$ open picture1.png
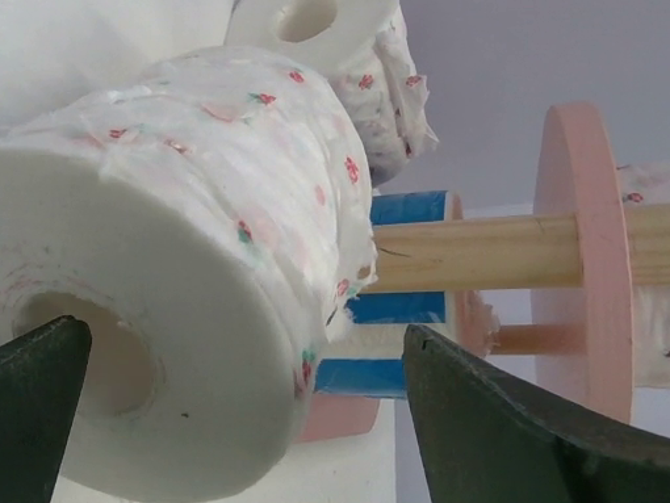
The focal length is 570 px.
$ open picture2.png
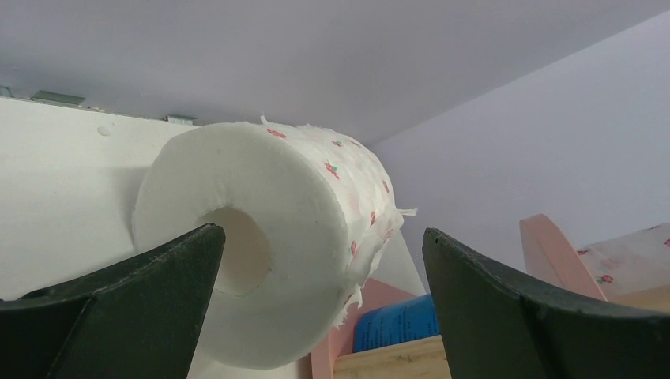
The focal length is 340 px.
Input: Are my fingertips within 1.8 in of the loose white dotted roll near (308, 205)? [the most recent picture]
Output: Yes.
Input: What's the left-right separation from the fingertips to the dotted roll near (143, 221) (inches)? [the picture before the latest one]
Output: Left: 0.7 in.
